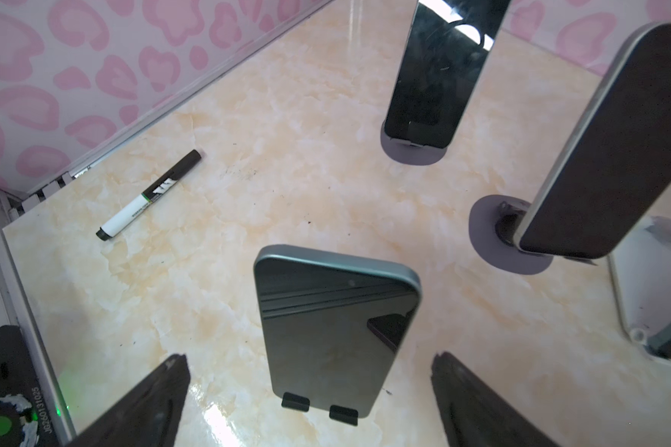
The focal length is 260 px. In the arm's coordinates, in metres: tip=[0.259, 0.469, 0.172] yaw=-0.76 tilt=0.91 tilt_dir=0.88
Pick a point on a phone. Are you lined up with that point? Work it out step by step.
Phone: pixel (455, 25)
Spot straight below the gripper: (317, 363)
Error right in the image ≈ 0.121 m
Error up in the image ≈ 0.244 m
Image right, in the arm's axes = (cos(yaw), sin(yaw)) = (cos(-0.76), sin(-0.76)) = (0.725, -0.689)
Image up, in the arm's axes = (-sin(yaw), cos(yaw)) = (0.689, 0.725)
Move = error right × image right + error up × image up = 0.121 × (0.725, -0.689) + 0.244 × (0.689, 0.725) = (0.256, 0.094) m
New position = tip + move = (0.259, 0.469) + (0.256, 0.094) = (0.515, 0.563) m
Length of the move = √(0.256² + 0.094²) = 0.273 m
Lined up (within 0.02 m)? 0.273 ≥ 0.02, so no
